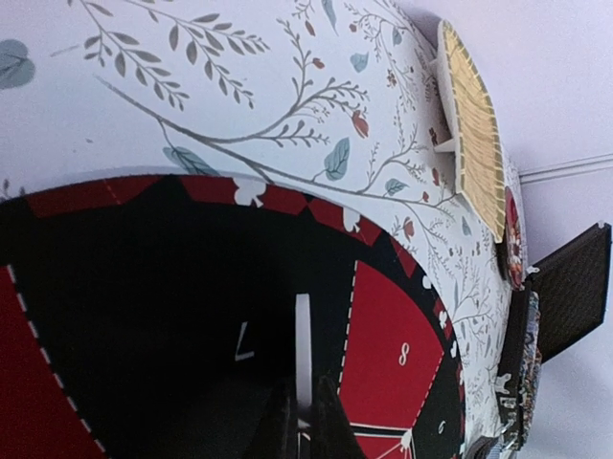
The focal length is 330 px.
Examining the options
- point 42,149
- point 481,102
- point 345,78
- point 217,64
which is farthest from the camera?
point 481,102

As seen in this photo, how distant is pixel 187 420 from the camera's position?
86 mm

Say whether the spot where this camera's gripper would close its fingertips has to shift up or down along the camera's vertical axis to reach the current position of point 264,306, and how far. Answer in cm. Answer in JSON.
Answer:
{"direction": "up", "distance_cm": 2.3}

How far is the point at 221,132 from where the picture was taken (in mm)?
112

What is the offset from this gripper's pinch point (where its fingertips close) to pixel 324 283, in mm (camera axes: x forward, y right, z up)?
(43, 8, 27)

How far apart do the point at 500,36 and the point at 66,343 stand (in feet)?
1.445

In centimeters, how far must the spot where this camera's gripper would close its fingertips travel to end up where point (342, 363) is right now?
5.0

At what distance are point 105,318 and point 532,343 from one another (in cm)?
57.2

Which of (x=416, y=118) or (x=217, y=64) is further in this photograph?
(x=416, y=118)

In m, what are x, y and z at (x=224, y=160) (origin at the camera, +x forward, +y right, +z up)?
(0.112, -0.028, 0.023)

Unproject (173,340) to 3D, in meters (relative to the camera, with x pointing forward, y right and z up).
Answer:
(0.088, -0.039, -0.035)

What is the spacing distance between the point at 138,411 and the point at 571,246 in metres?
0.644

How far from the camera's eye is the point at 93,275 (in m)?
0.075

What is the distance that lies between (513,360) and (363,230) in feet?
1.262

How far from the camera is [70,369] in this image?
6.5 centimetres

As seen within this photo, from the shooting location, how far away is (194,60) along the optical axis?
0.106m

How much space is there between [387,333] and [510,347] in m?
0.356

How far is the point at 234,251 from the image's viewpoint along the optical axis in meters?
0.108

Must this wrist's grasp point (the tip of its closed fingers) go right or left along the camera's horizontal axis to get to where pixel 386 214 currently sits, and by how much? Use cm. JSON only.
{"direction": "right", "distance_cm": 4.7}

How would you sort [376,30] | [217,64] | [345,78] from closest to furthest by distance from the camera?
[217,64] < [345,78] < [376,30]

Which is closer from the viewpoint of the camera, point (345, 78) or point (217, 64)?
point (217, 64)

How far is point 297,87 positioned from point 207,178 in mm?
70

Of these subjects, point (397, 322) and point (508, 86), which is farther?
point (508, 86)

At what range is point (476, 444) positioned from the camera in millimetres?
285

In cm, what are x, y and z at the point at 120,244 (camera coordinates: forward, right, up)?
(8.1, -5.1, -0.5)

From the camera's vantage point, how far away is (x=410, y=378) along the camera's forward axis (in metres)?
0.184

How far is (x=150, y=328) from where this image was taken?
0.275ft
